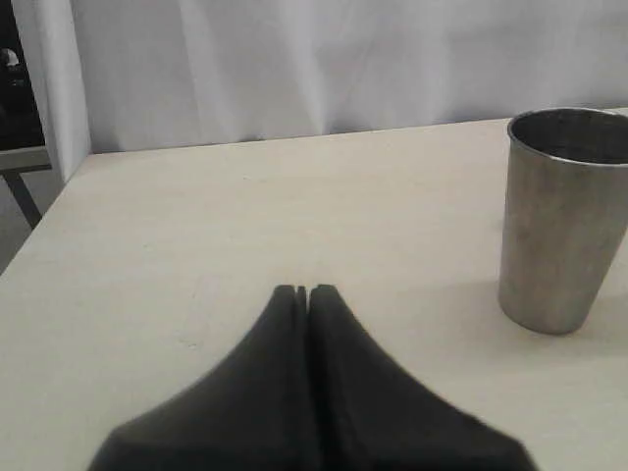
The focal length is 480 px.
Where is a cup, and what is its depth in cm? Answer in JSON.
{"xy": [564, 219], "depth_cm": 29.7}
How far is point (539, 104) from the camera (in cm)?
71.0
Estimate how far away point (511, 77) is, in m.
0.684
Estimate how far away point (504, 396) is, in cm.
31.1
